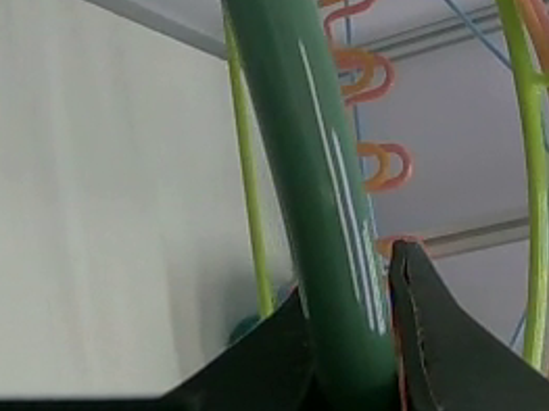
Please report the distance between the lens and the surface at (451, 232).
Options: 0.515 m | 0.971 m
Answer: 0.971 m
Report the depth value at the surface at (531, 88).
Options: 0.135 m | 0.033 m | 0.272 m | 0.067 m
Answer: 0.272 m
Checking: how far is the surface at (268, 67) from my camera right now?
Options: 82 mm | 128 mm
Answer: 82 mm
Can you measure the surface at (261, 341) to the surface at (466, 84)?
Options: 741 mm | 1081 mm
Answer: 1081 mm
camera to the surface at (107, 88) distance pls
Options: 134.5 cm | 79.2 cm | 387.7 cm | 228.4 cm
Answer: 79.2 cm
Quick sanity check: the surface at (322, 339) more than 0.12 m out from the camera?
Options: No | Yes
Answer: No
